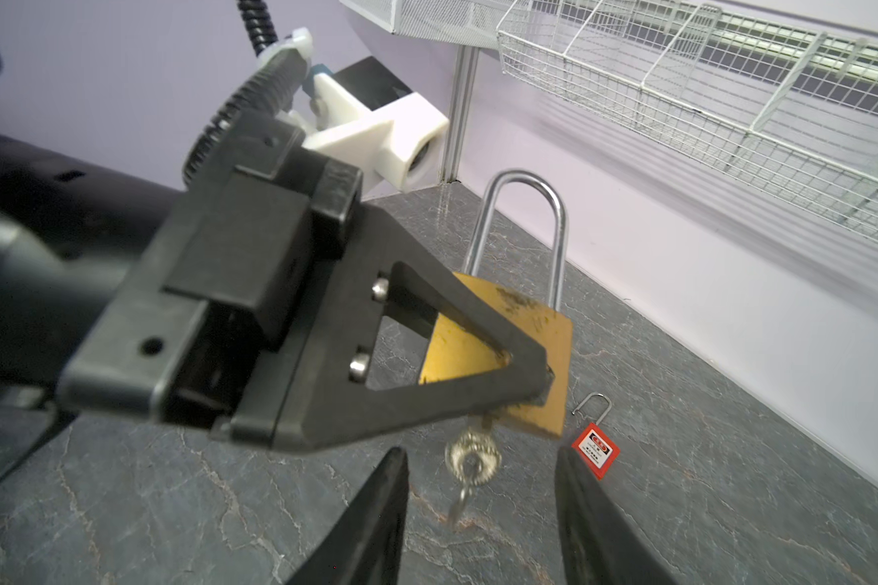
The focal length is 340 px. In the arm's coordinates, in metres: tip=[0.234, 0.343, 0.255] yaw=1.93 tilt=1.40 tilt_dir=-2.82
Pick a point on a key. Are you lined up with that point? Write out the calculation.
Key: at (472, 458)
Going straight down, the gripper lands: below the image
Offset right in the image: about 0.003 m
Offset up in the image: about 0.010 m
Image right, in the arm's axes = (cos(yaw), sin(yaw)) = (cos(1.93), sin(1.93)) = (-0.352, 0.936)
Image up, in the arm's axes = (-sin(yaw), cos(yaw)) = (-0.936, -0.352)
Move = offset right * image right + offset up * image up = 0.003 * (-0.352, 0.936) + 0.010 * (-0.936, -0.352) = (-0.010, -0.001) m
New position = tip + move = (0.234, 0.343) + (-0.010, -0.001) = (0.224, 0.342) m
Length of the move = sqrt((-0.010)^2 + (-0.001)^2) = 0.010 m
Lined up (within 0.02 m)? 0.010 < 0.02, so yes
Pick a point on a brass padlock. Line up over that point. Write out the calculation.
Brass padlock: at (551, 401)
Going straight down, the gripper lands: below the image
Offset right in the image: about 0.030 m
Offset up in the image: about 0.027 m
Image right, in the arm's axes = (cos(yaw), sin(yaw)) = (cos(1.93), sin(1.93)) = (-0.352, 0.936)
Image up, in the arm's axes = (-sin(yaw), cos(yaw)) = (-0.936, -0.352)
Move = offset right * image right + offset up * image up = 0.030 * (-0.352, 0.936) + 0.027 * (-0.936, -0.352) = (-0.036, 0.019) m
New position = tip + move = (0.234, 0.343) + (-0.036, 0.019) = (0.198, 0.362) m
Length of the move = sqrt((-0.036)^2 + 0.019^2) = 0.041 m
Already lined up (within 0.02 m)? 0.041 >= 0.02, so no
